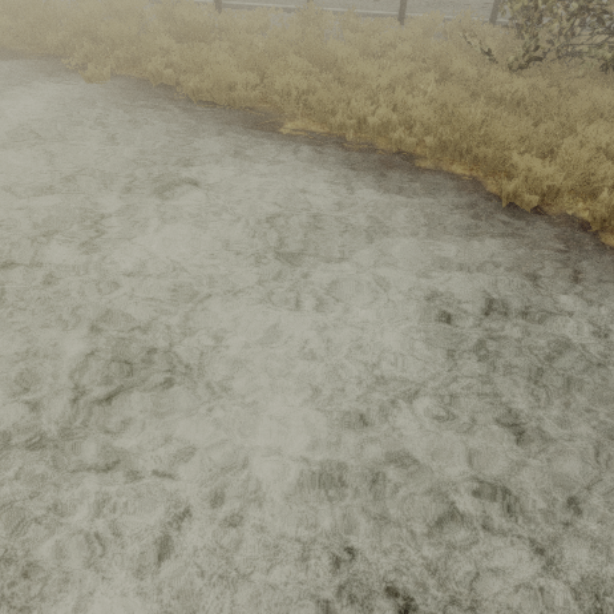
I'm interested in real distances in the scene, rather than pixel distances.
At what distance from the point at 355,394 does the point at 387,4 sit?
538 inches

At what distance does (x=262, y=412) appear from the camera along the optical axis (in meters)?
3.27

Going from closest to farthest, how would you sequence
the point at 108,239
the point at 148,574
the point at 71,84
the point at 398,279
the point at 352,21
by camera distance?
the point at 148,574
the point at 398,279
the point at 108,239
the point at 71,84
the point at 352,21

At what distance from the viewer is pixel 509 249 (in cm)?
451

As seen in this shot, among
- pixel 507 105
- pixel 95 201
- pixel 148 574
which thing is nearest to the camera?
pixel 148 574

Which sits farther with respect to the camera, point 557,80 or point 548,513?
point 557,80

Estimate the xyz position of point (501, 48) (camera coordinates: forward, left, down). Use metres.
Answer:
(8.95, -4.46, -5.92)

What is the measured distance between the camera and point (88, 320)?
391 cm

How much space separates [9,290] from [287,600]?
360 centimetres

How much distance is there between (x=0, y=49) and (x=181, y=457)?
10.4 meters

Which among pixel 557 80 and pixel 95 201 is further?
pixel 557 80

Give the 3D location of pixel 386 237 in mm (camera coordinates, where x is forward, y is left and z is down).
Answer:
(4685, -899, -796)

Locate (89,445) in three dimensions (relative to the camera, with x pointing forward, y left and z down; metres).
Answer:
(3.14, 1.48, 0.94)

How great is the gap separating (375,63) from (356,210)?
4993 mm

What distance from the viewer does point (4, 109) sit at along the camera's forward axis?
22.8ft

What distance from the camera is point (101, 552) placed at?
8.88 feet

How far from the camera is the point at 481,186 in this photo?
5.35m

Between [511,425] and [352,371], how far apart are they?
1.25m

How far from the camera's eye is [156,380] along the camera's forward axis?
11.4 ft

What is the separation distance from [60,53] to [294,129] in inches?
238

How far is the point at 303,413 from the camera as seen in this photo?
10.7ft

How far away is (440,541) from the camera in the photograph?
2682mm

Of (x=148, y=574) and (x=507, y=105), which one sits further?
(x=507, y=105)
